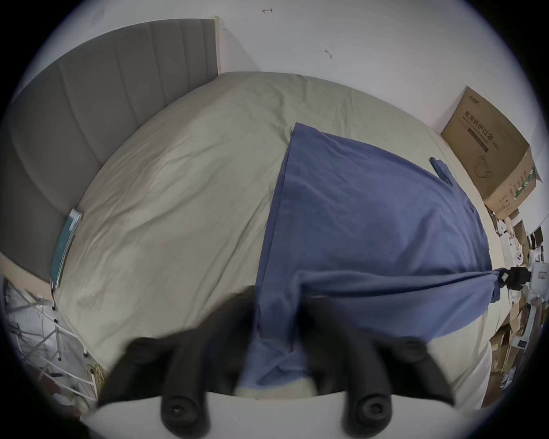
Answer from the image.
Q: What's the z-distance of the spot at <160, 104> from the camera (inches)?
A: It's about 14.2 in away.
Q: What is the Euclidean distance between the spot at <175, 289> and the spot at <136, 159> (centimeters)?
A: Estimated: 29.0 cm.
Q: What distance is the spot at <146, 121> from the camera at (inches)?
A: 13.2 in from the camera.
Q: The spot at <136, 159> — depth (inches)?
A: I'd say 9.6 in.
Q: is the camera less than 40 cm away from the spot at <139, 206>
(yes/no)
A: Yes.
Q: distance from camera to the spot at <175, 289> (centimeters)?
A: It's about 14.7 cm away.
